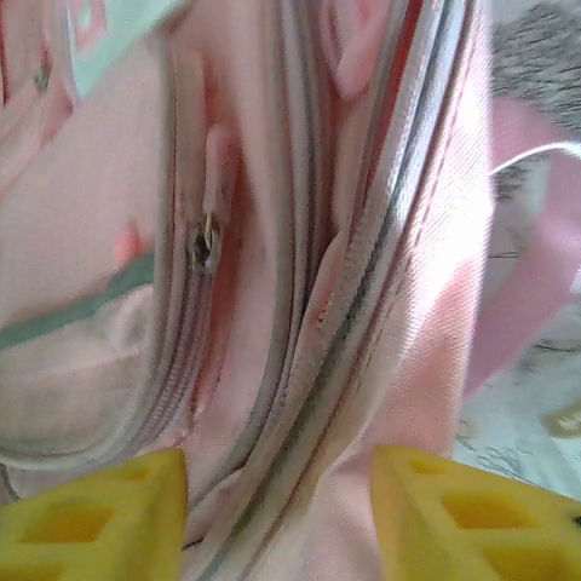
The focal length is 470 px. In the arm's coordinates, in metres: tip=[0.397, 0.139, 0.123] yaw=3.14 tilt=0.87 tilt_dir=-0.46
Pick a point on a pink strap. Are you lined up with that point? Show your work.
Pink strap: pixel (564, 248)
Where the gripper would land if lowered straight down: (381, 421)
Gap right in the image ≈ 0.020 m
Gap up in the image ≈ 0.042 m
Image right, in the arm's axes = (cos(yaw), sin(yaw)) = (cos(3.14), sin(3.14)) = (-1.000, 0.002)
Image up, in the arm's axes = (-sin(yaw), cos(yaw)) = (-0.002, -1.000)
Move = gap right × image right + gap up × image up = 0.020 × (-1.000, 0.002) + 0.042 × (-0.002, -1.000) = (-0.020, -0.042) m
Goal = tip + move = (0.397, 0.139) + (-0.020, -0.042) = (0.377, 0.097) m
Distance to move = √((-0.020)² + (-0.042)²) = 0.047 m
Lined up (within 0.02 m)? 0.047 ≥ 0.02, so no
